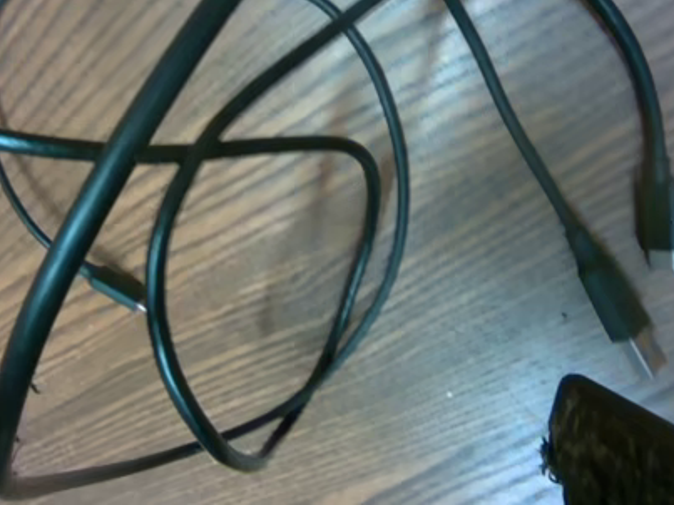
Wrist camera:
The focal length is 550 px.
Compared with the fingertips, the small plug @ x=659, y=196 sits off to the side by 11.4 cm right.
The up/down offset of the small plug @ x=659, y=196 from the tool axis, in the gripper frame, is 0.4 cm up.
The approach-axis offset between the TCP and the small plug @ x=659, y=196 is 8.1 cm.
